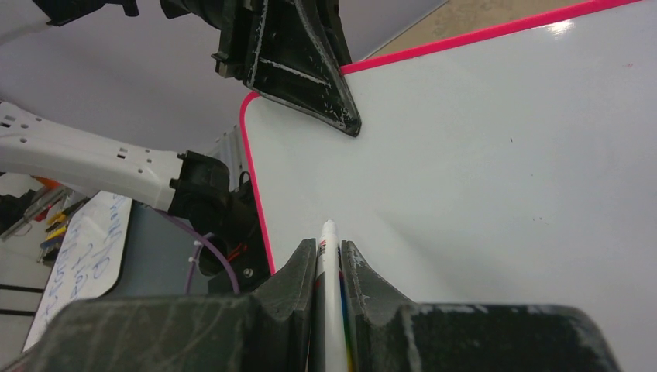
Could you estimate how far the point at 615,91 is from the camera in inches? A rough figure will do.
6
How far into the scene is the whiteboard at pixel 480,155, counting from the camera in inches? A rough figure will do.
7
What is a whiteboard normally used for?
writing and drawing
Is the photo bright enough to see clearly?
Yes, the scene is lit well enough to see clearly, with a small glare spot near the top right.
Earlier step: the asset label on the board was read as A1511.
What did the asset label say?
A1511
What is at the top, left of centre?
a black robot gripper
